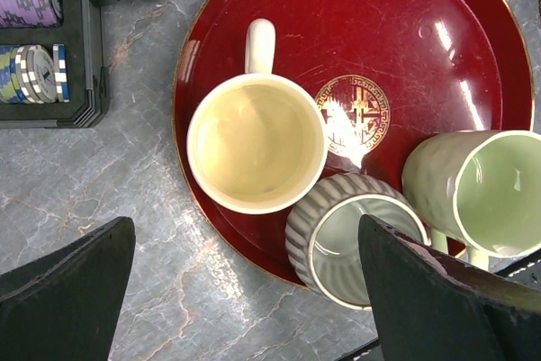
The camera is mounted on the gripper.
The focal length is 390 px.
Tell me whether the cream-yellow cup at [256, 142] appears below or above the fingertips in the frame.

Above.

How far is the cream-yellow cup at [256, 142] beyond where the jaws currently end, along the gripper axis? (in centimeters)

14.9 cm.

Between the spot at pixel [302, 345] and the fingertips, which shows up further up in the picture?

The fingertips.

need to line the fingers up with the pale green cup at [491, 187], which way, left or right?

Right.

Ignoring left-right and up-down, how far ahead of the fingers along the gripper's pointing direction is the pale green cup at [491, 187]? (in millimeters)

116 mm.

